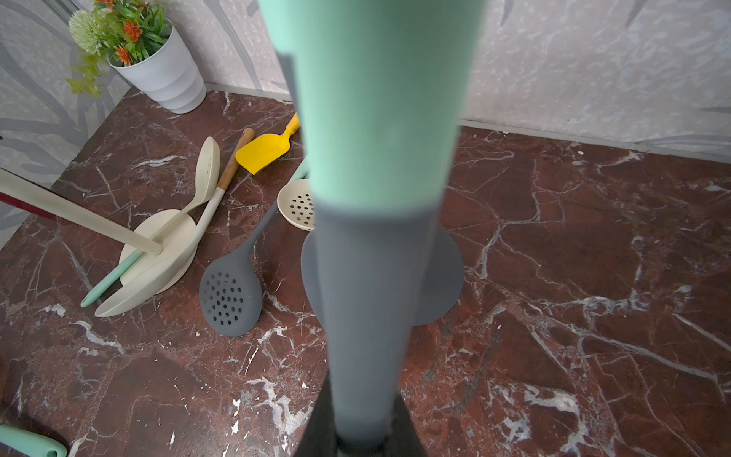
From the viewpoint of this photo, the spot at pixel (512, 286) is 322mm away.
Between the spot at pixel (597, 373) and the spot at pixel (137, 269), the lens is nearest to the spot at pixel (597, 373).
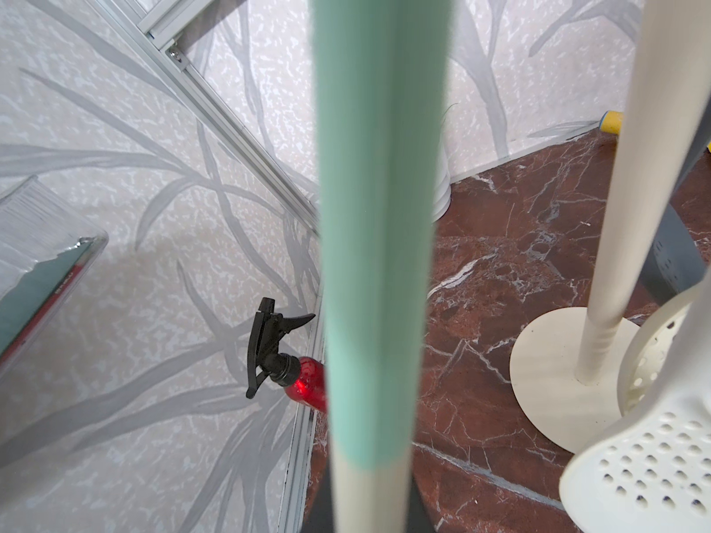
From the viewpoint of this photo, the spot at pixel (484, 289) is 393mm away.
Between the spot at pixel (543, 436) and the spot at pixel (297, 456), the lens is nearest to the spot at pixel (543, 436).
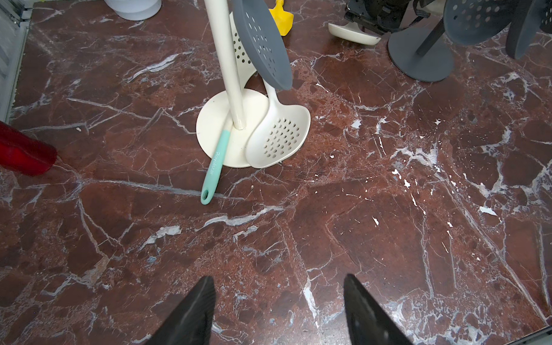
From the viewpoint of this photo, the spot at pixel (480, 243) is 305mm away.
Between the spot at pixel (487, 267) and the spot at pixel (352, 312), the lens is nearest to the spot at pixel (352, 312).
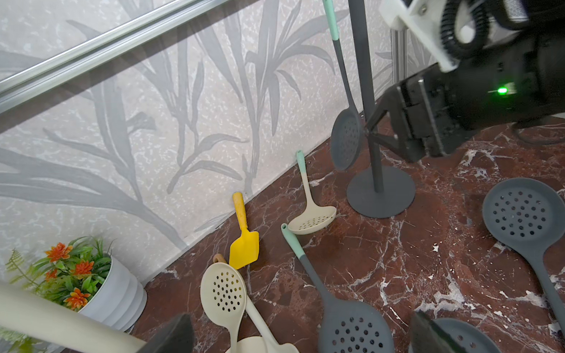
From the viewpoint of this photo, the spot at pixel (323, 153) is 661mm away.
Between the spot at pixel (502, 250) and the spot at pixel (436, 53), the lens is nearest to the spot at pixel (436, 53).
